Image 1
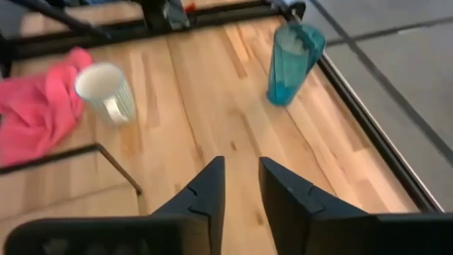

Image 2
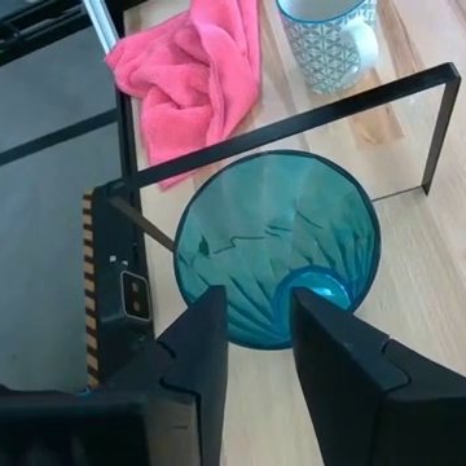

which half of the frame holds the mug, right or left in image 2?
right

